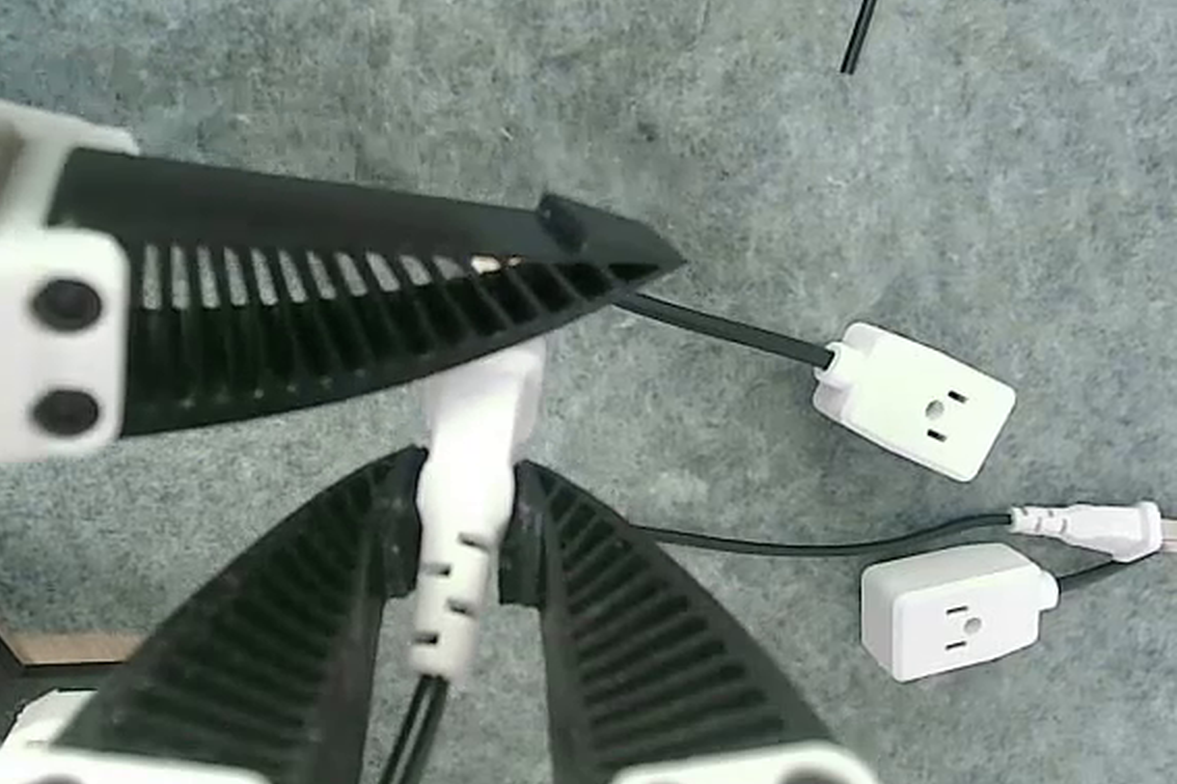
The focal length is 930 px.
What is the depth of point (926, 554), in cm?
28.5
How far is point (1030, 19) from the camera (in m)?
0.258
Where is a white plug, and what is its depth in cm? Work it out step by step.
Position in the image: (455, 558)
Opposite edges: (418, 496), (512, 514)
Apparent span = sqrt((512 - 418)^2 + (514 - 496)^2) = 96 px
Real span: about 1.1 cm
Distance from the camera = focal length * real span / apparent span = 930 * 1.1 / 96 = 10.7 cm
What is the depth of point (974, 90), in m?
0.260
